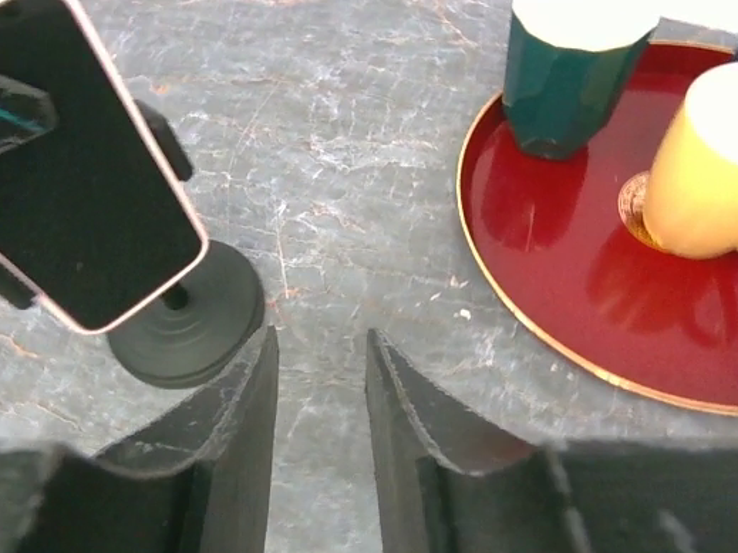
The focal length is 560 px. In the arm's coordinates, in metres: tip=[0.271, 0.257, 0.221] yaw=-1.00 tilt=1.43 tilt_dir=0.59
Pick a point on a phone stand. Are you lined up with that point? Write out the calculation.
Phone stand: pixel (182, 329)
Going straight down, the gripper lands at: (370, 490)
Error right in the image ≈ -0.116 m
Error up in the image ≈ 0.098 m
Image right, in the arm's axes = (cos(yaw), sin(yaw)) = (cos(-1.00), sin(-1.00)) = (0.540, -0.841)
Image up, in the arm's axes = (-sin(yaw), cos(yaw)) = (0.841, 0.540)
Move = error right × image right + error up × image up = -0.116 × (0.540, -0.841) + 0.098 × (0.841, 0.540) = (0.020, 0.150) m
Goal = tip + move = (0.271, 0.257) + (0.020, 0.150) = (0.291, 0.407) m
Length of the move = √(0.020² + 0.150²) = 0.151 m
Lined up (within 0.02 m)? 0.151 ≥ 0.02, so no
